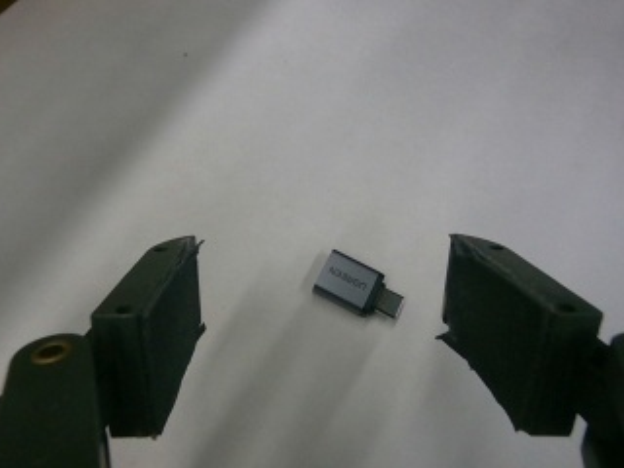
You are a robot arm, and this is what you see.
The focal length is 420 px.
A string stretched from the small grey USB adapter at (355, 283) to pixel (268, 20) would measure 12.1 cm.
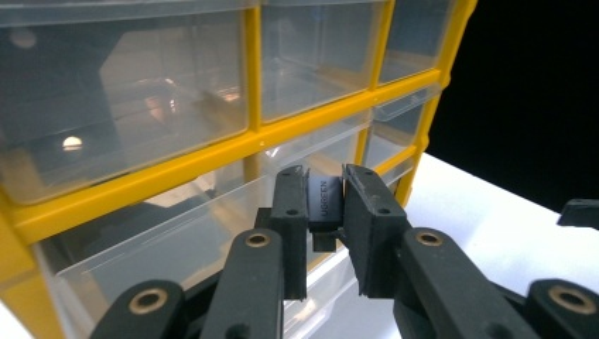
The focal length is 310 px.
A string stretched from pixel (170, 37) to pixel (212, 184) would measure 8.6 cm.
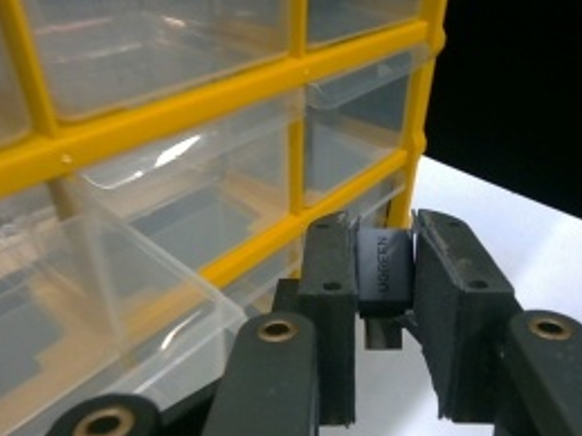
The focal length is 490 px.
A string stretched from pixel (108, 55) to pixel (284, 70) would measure 8.4 cm.
